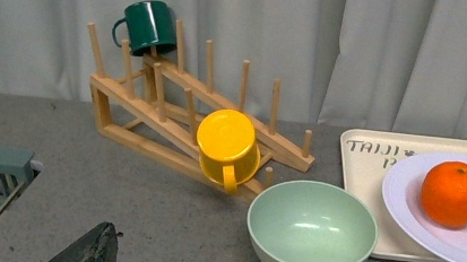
Which direction, left or right from the camera's perspective, does the yellow mug at 230,156 travel if someone pushes it directly away from the green mug at 149,23?
right
Suppose the orange at 453,194 is dragged straight away from the yellow mug at 230,156. Which way does it move in the camera's view, left or right?
right
Would a person facing the camera see the green mug at 149,23 to the right of the orange at 453,194?
yes
